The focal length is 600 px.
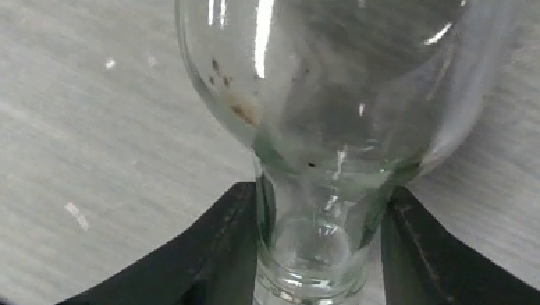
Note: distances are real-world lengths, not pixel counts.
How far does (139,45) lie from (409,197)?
7.8 cm

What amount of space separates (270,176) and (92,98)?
6.1cm

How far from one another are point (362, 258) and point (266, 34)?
60 millimetres

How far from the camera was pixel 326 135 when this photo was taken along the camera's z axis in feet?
0.428

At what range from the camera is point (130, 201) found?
178 millimetres

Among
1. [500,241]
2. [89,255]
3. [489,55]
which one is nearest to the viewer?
[489,55]

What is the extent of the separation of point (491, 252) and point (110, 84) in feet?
0.363

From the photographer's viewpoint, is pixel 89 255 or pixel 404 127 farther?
pixel 89 255

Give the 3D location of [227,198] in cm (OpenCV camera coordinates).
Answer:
(-0.9, 1.0, 13.5)

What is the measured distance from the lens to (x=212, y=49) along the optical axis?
13.7cm

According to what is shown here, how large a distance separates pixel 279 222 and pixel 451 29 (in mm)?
57

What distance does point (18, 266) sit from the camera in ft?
0.656

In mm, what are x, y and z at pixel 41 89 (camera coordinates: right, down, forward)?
(-62, -17, 169)

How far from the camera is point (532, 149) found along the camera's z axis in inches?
5.58

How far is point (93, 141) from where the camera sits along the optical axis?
0.172m

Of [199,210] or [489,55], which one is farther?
[199,210]

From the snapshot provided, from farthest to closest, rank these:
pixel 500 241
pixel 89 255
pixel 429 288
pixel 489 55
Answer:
1. pixel 89 255
2. pixel 500 241
3. pixel 489 55
4. pixel 429 288

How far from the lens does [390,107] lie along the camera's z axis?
131mm

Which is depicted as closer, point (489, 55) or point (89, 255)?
point (489, 55)

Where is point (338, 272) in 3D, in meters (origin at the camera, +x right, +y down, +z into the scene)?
(0.017, 0.029, 0.146)

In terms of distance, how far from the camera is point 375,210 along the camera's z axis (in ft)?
0.455

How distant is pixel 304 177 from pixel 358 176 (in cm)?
1.2

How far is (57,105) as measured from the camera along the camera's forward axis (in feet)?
0.559
